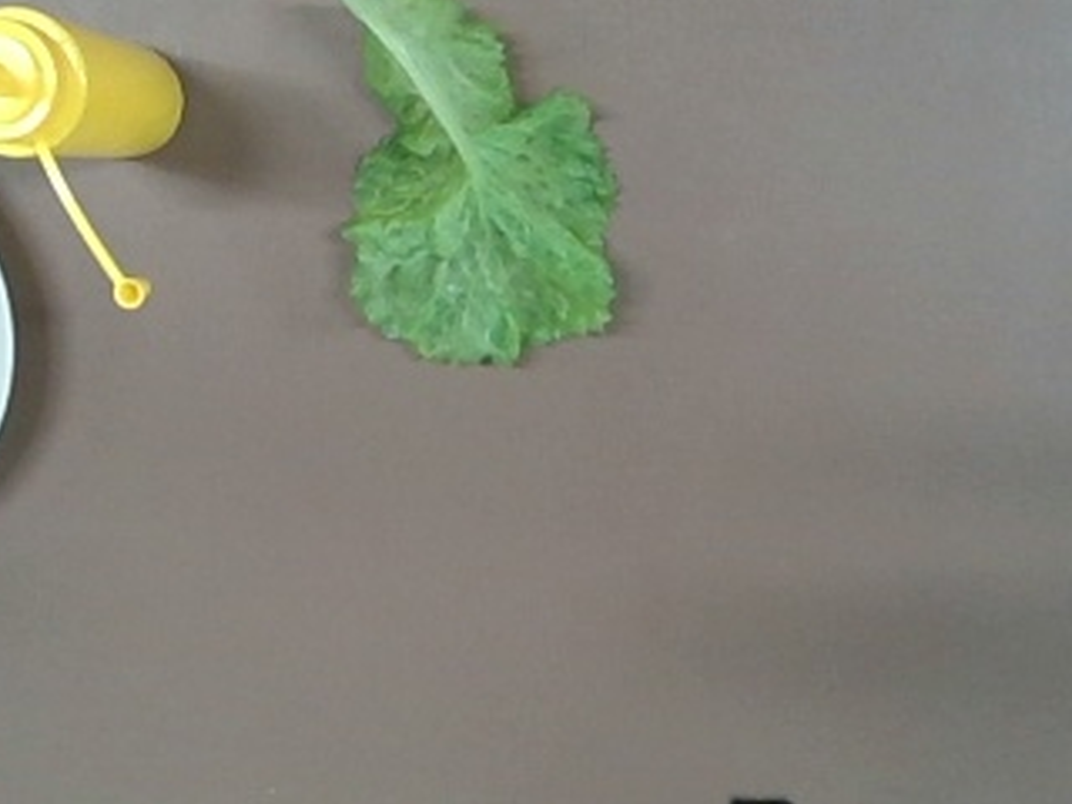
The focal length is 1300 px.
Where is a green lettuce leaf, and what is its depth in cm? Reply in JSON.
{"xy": [484, 199], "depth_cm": 52.9}
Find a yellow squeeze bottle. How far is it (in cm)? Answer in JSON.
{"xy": [38, 85], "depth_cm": 40.4}
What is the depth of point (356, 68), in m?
0.546
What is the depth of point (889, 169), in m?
0.539
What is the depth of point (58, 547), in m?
0.586
